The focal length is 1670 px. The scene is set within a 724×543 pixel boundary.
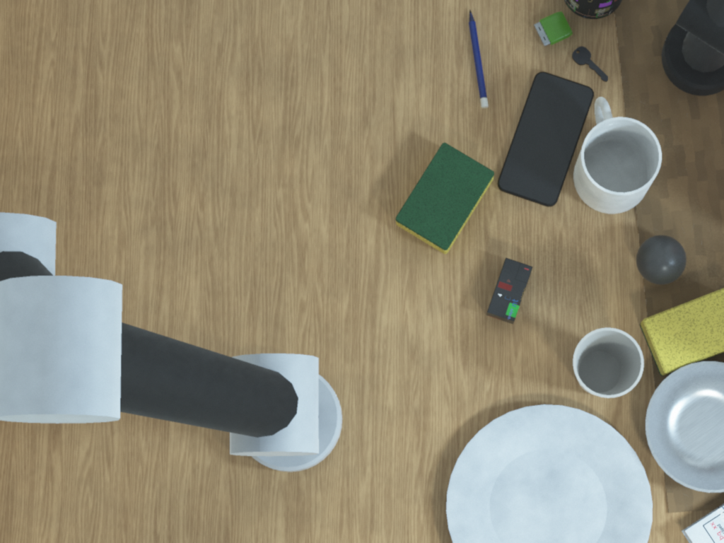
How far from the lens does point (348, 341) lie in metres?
1.936

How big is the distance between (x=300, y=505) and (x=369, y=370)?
17.3 cm

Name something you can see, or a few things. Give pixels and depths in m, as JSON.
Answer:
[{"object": "phone", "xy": [545, 139], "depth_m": 1.956}, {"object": "cup", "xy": [608, 363], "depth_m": 1.915}]

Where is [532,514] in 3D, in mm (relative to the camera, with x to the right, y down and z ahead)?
(193, 275, 1891)

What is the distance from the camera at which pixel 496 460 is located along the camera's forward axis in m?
1.898

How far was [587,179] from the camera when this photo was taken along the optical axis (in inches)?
73.00

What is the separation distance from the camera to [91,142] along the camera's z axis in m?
1.988

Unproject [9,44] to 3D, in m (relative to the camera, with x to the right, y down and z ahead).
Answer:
(-0.425, -0.274, 2.012)

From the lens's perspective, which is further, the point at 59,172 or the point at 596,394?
the point at 59,172

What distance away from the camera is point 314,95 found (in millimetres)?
1985

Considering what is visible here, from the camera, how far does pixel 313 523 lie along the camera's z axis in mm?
1904

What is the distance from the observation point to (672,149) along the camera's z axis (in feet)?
6.407

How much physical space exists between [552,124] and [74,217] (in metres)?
0.574

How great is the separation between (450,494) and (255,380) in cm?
39.9

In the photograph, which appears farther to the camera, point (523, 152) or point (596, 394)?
point (523, 152)

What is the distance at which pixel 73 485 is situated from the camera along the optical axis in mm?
1923

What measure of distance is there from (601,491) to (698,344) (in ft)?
0.655
